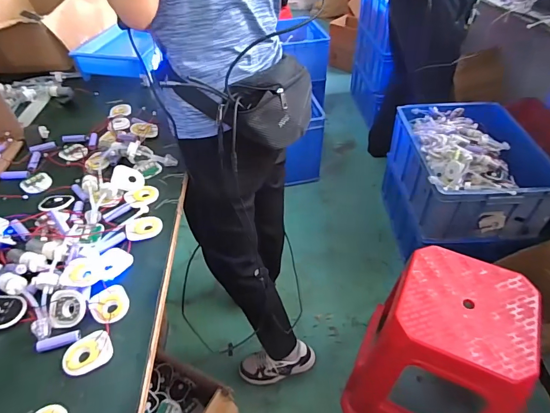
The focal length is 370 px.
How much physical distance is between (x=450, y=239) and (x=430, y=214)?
0.102 meters

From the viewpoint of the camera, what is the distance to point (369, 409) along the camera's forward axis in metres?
1.007

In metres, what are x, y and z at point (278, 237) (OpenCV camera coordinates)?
(0.012, 0.096, 1.147)

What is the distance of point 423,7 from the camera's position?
48.42 inches

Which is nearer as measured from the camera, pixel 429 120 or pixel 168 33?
pixel 168 33

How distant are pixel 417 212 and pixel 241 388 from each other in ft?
2.691

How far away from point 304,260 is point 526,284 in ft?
2.680

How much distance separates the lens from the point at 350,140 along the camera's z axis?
1971 mm

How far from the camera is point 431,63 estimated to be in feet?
4.417

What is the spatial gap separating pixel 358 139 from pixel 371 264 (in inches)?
31.39

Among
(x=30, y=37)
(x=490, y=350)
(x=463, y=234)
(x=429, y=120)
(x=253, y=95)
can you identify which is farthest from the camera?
(x=429, y=120)

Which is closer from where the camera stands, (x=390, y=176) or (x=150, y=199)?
(x=150, y=199)

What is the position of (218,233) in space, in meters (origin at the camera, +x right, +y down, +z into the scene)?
(-0.130, 0.063, 0.851)

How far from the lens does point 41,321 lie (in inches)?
19.52

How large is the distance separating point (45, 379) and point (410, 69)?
4.739ft

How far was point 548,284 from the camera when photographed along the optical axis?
3.553ft

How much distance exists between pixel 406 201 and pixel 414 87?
0.438 metres

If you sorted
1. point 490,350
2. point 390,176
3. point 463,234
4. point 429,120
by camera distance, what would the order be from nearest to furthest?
point 490,350
point 463,234
point 429,120
point 390,176

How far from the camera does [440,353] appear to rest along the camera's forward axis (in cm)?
76.0

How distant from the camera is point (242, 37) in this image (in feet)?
2.177

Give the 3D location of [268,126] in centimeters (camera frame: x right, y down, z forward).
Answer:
(-1.3, -15.0, 69.2)

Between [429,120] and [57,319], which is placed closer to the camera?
[57,319]

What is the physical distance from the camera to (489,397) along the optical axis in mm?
748
